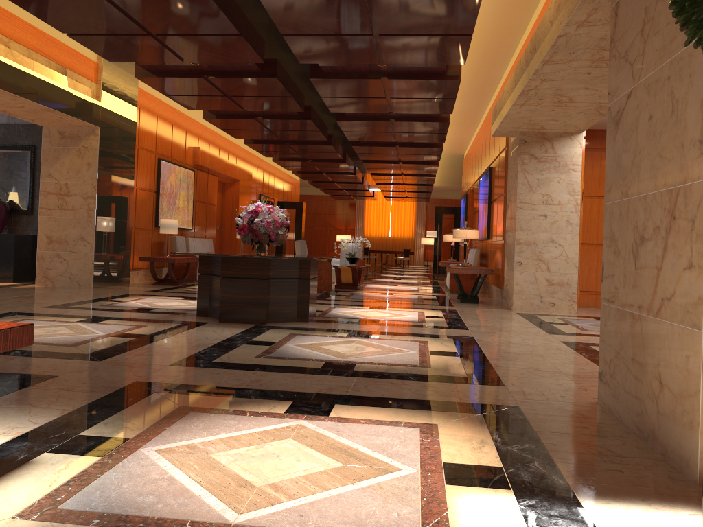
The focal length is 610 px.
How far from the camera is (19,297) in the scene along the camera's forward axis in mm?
8392

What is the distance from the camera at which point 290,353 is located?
4.88 metres

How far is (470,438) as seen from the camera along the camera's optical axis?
2844mm

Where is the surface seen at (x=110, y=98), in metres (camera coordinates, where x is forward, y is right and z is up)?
(10.65, -4.21, 2.46)

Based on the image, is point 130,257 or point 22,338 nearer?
point 22,338

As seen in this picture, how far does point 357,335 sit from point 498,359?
1545 millimetres

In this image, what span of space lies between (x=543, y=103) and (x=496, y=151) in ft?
13.6

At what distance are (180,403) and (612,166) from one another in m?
2.79

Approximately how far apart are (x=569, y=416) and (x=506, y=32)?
7189 millimetres

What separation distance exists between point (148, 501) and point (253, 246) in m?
5.11

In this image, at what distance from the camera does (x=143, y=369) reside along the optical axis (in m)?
4.07

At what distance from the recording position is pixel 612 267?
350 centimetres

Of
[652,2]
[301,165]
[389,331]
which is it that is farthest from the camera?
[301,165]

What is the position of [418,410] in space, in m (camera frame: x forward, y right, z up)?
(3.30, 0.36, -0.93)

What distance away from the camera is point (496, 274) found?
432 inches

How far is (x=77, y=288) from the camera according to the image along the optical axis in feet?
33.4

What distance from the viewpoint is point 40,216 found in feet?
34.2

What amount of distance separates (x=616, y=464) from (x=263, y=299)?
4.50m

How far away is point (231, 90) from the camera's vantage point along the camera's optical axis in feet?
31.7

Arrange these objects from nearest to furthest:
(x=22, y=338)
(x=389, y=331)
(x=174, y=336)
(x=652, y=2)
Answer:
(x=22, y=338) → (x=652, y=2) → (x=174, y=336) → (x=389, y=331)

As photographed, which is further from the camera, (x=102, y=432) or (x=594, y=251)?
(x=594, y=251)

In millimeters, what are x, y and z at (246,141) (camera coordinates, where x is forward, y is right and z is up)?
(14807, -2548, 2374)

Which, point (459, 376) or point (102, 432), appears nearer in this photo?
point (102, 432)
